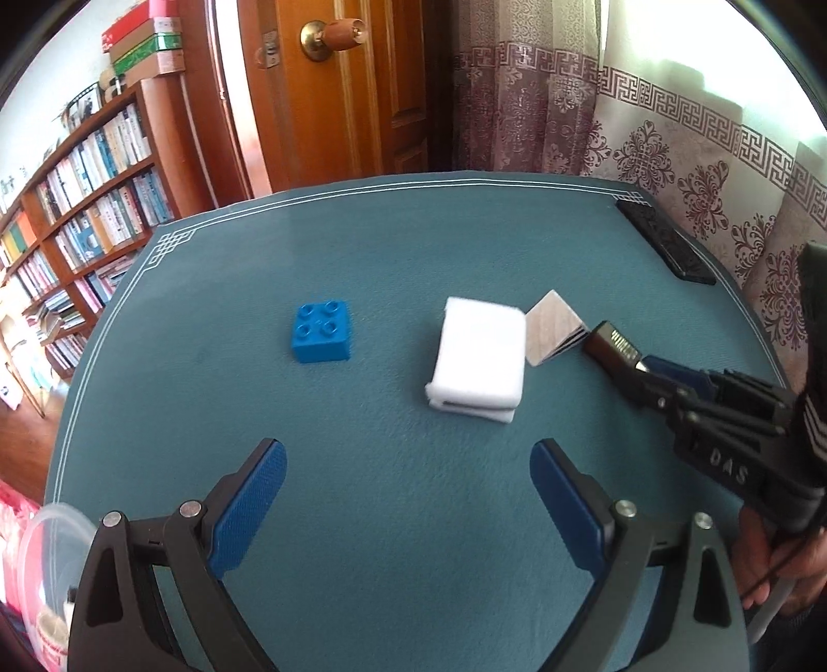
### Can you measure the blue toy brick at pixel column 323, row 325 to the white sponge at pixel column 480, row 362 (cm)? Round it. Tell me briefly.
approx 9 centimeters

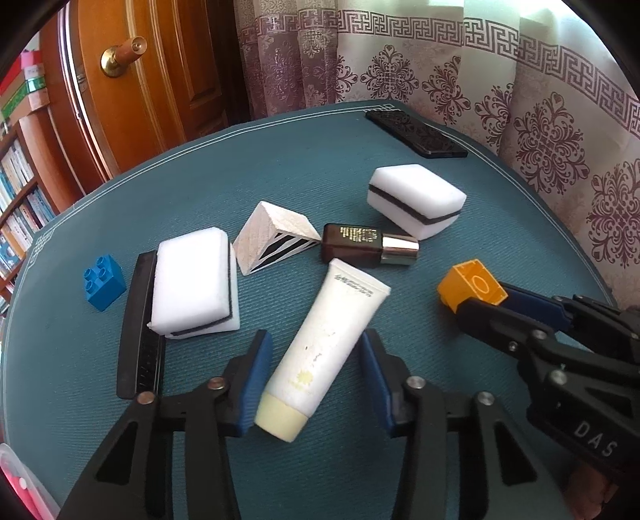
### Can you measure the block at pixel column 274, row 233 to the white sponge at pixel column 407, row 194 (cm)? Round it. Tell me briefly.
approx 8 centimeters

